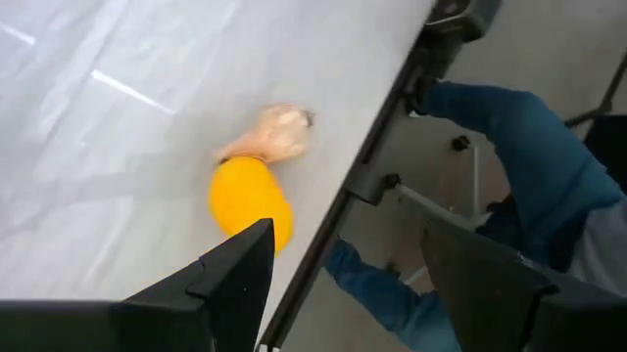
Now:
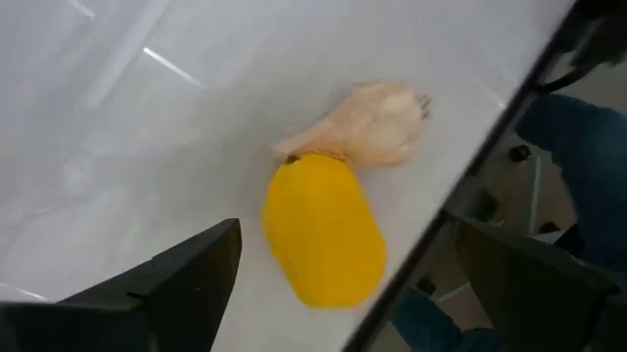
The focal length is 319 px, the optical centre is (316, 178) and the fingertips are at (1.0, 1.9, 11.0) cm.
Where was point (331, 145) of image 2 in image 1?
[251, 148]
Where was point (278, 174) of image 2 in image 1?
[215, 171]
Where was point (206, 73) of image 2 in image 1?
[162, 103]
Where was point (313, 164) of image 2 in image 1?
[237, 163]
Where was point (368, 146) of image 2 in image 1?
[273, 147]
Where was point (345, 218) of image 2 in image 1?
[262, 196]
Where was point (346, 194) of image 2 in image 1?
[261, 180]
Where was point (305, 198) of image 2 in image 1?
[233, 185]
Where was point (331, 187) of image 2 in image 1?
[250, 177]
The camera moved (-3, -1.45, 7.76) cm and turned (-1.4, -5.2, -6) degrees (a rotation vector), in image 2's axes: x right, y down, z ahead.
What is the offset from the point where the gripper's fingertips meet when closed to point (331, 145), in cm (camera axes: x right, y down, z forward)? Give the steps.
In image 1: (251, 148)
Lens distortion: small
Without the rotation = (251, 148) rotated by (1.4, 5.2, 6) degrees = (284, 136)
Shift in x = 284 - 331 = -47 px
Pixels from centre = 284 - 316 = -32 px
Depth = (focal length * move right - pixels from centre * move ahead) / shift = (319 * (-3) - (-32) * 7.76) / (-47) = (-957 - (-248.32)) / (-47) = -708.68 / (-47) = 15.1 cm
Right of the camera = (x - centre x) * depth / focal length = (331 - 316) * 15.1 / 319 = 0.7 cm
Down from the camera = (y - centre y) * depth / focal length = (145 - 178) * 15.1 / 319 = -1.6 cm
From the fingertips = (right, down, depth) - fingertips = (0.7, -1.6, 15.1) - (1.0, 1.9, 11.0) = (-0.3, -3.5, 4.1) cm
Would closing now pinch that exact spot? no
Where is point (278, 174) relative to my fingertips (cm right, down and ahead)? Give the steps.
In image 1: (215, 171)
Lens distortion: small
Without the rotation = (215, 171) rotated by (1.4, 5.2, 6) degrees = (248, 155)
Shift in x = 248 - 278 = -30 px
Pixels from centre = 248 - 316 = -68 px
Depth = (focal length * move right - pixels from centre * move ahead) / shift = (319 * (-3) - (-68) * 7.76) / (-30) = (-957 - (-527.68)) / (-30) = -429.32 / (-30) = 14.3 cm
Right of the camera = (x - centre x) * depth / focal length = (278 - 316) * 14.3 / 319 = -1.7 cm
Down from the camera = (y - centre y) * depth / focal length = (174 - 178) * 14.3 / 319 = -0.2 cm
From the fingertips = (right, down, depth) - fingertips = (-1.7, -0.2, 14.3) - (1.0, 1.9, 11.0) = (-2.7, -2.1, 3.3) cm
Would closing now pinch that exact spot? no
